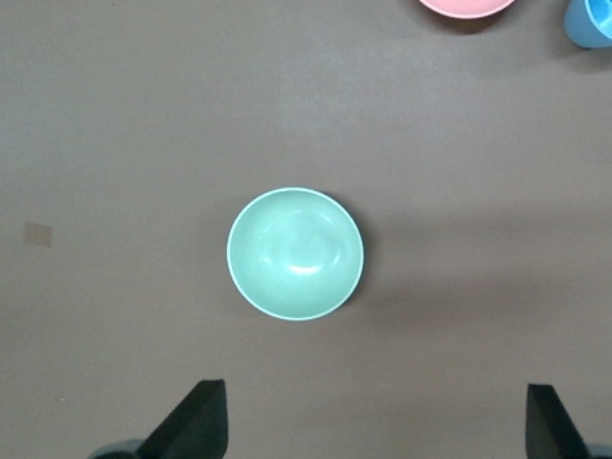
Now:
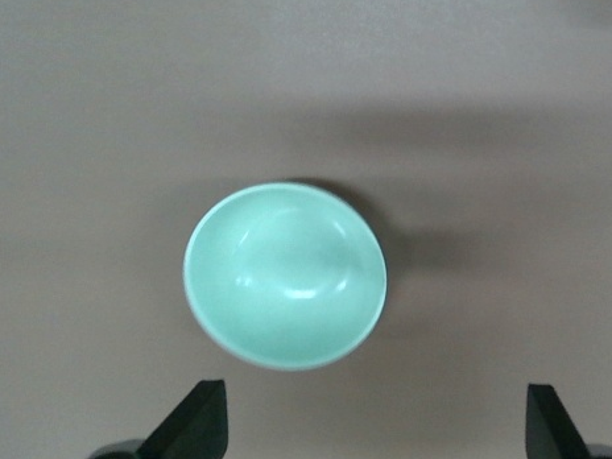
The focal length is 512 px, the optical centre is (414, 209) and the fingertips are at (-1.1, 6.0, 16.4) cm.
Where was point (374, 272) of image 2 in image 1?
[355, 251]
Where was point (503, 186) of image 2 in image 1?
[443, 189]
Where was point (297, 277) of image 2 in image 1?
[302, 259]
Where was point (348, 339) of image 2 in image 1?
[340, 297]
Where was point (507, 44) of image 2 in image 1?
[436, 93]
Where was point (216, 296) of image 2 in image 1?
[247, 272]
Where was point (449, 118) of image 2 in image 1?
[402, 144]
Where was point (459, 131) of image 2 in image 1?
[410, 153]
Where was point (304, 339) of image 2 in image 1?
[308, 300]
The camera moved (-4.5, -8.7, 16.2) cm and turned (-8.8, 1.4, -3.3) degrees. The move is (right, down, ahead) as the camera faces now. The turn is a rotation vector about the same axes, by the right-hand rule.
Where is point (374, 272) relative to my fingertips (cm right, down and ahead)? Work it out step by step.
In image 1: (355, 251)
Lens distortion: small
Corrected for the turn = (355, 251) rotated by (8.8, -1.4, 3.3) degrees = (342, 168)
Parallax in y = 168 − 272 = -104 px
Pixels from centre = 168 − 209 = -41 px
Depth = (focal length × move down − pixels from centre × move ahead) / parallax = (512 × (-8.7) − (-41) × 16.2) / (-104) = (-4454.4 − (-664.2)) / (-104) = -3790.2 / (-104) = 36.4 cm
Right of the camera = (x − centre x) × depth / focal length = (374 − 414) × 36.4 / 512 = -2.8 cm
Down from the camera = (y − centre y) × depth / focal length = (272 − 209) × 36.4 / 512 = 4.5 cm
From the fingertips = (right, down, depth) − fingertips = (-2.8, 4.5, 36.4) − (-1.1, 6.0, 16.4) = (-1.7, -1.5, 20.0) cm
Between the fingers? no
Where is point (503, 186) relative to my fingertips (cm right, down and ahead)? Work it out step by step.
In image 1: (443, 189)
Lens distortion: small
Corrected for the turn = (443, 189) rotated by (8.8, -1.4, 3.3) degrees = (434, 111)
Parallax in y = 111 − 186 = -75 px
Pixels from centre = 111 − 209 = -98 px
Depth = (focal length × move down − pixels from centre × move ahead) / parallax = (512 × (-8.7) − (-98) × 16.2) / (-75) = (-4454.4 − (-1587.6)) / (-75) = -2866.8 / (-75) = 38.2 cm
Right of the camera = (x − centre x) × depth / focal length = (503 − 414) × 38.2 / 512 = 6.6 cm
Down from the camera = (y − centre y) × depth / focal length = (186 − 209) × 38.2 / 512 = -1.7 cm
From the fingertips = (right, down, depth) − fingertips = (6.6, -1.7, 38.2) − (-1.1, 6.0, 16.4) = (7.7, -7.7, 21.8) cm
Between the fingers? no
